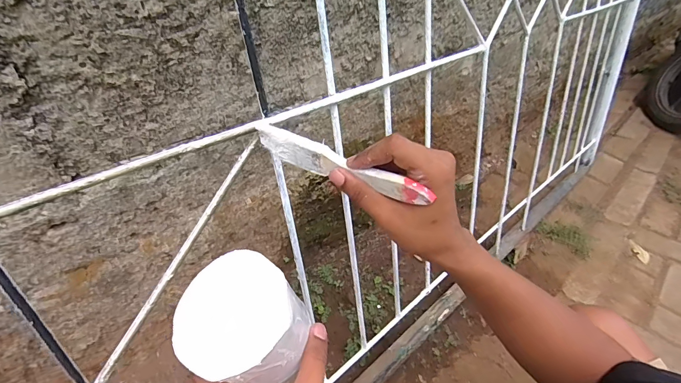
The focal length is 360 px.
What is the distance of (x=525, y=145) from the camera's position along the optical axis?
1568 millimetres

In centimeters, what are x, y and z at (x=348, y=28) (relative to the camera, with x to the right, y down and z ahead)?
(1.8, -35.2, 77.1)

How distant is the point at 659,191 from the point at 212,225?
61.67 inches

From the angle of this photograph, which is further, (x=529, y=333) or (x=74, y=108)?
(x=74, y=108)

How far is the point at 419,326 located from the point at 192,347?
0.608 meters

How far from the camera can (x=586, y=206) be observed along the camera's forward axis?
114.9 centimetres

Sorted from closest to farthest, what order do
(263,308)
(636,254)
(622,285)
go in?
1. (263,308)
2. (622,285)
3. (636,254)

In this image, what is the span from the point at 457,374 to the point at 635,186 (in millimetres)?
1109

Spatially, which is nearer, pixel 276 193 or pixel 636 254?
pixel 276 193

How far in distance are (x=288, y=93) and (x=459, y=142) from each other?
2.374 feet

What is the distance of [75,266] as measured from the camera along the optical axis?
2.036 feet

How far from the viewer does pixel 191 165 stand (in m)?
0.683

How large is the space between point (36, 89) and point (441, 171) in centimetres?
53.7

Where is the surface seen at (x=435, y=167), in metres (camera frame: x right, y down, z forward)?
(0.074, -0.019, 0.278)

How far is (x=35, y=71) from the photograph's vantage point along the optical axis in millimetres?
468

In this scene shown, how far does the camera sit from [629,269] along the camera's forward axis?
1031mm

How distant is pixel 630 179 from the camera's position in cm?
137.5

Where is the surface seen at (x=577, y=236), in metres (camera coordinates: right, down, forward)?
(0.722, 0.138, 1.086)

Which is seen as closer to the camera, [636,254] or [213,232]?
[213,232]

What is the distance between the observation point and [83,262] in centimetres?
62.8

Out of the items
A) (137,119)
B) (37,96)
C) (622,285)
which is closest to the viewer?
(37,96)

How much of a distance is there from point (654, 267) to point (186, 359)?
1.315 metres

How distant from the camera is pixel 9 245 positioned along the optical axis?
1.781 ft
